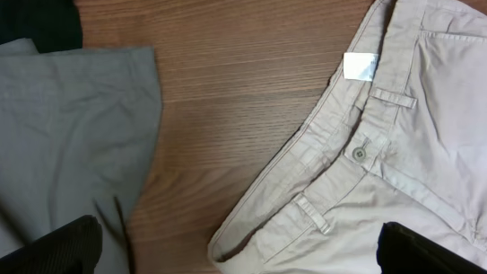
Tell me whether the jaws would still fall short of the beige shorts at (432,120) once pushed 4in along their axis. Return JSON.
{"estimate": true}
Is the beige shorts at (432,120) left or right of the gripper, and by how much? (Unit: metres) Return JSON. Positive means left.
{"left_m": -0.227}
